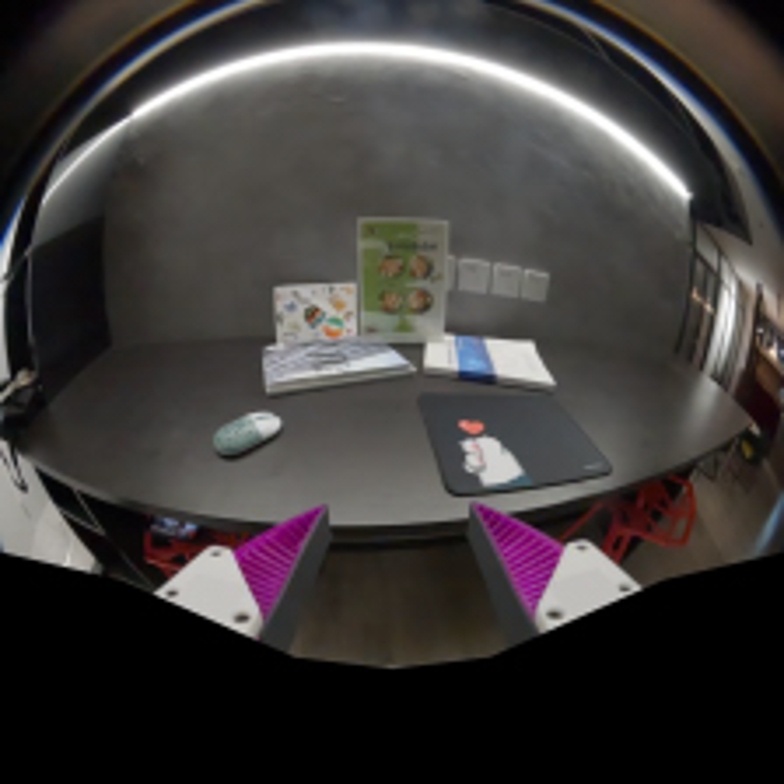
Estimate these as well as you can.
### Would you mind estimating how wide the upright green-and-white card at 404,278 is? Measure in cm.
Maybe 21.1 centimetres.

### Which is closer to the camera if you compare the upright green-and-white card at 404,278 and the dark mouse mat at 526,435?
The dark mouse mat is in front.

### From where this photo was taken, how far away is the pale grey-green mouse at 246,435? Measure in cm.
Close to 38.6 centimetres.

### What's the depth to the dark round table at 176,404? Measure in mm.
Close to 468 millimetres.

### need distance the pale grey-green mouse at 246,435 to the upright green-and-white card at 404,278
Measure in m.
~0.507 metres

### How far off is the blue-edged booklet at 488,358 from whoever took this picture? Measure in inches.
Its depth is about 26.9 inches.

